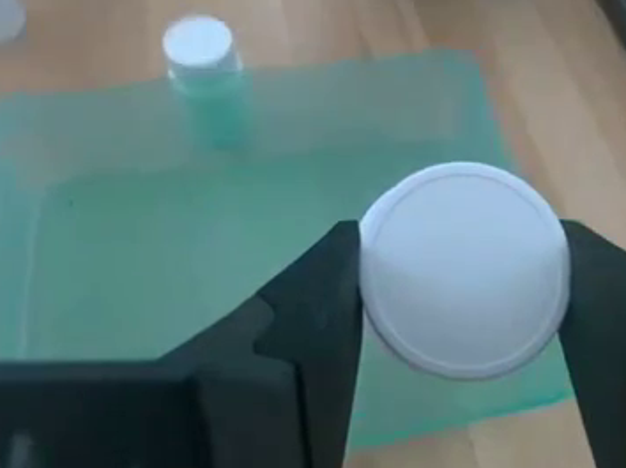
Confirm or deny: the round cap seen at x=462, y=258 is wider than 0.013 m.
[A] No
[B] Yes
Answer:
B
